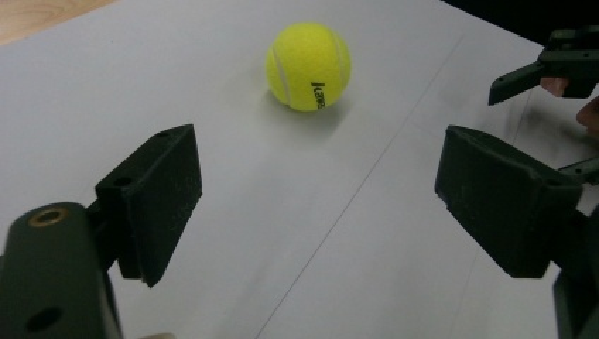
[request] width of the yellow-green tennis ball near 308,61?
[reply] 62 mm
